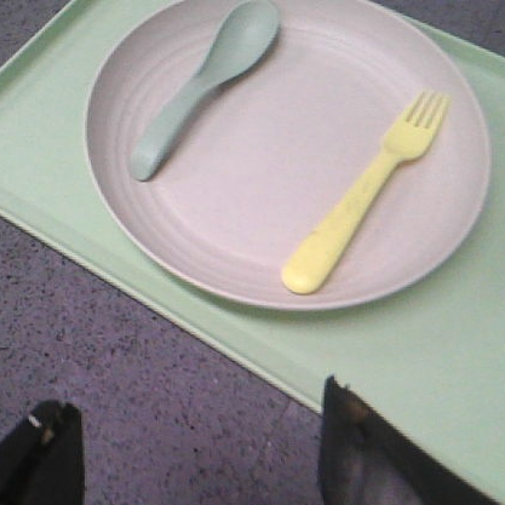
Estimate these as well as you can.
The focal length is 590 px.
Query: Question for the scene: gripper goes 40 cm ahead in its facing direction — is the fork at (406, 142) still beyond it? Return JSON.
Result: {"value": false}
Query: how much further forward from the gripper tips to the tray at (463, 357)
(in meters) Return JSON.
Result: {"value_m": 0.172}
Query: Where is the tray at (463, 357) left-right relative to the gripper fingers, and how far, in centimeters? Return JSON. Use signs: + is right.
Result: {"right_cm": 13.5}
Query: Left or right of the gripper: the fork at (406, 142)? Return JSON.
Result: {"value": "right"}
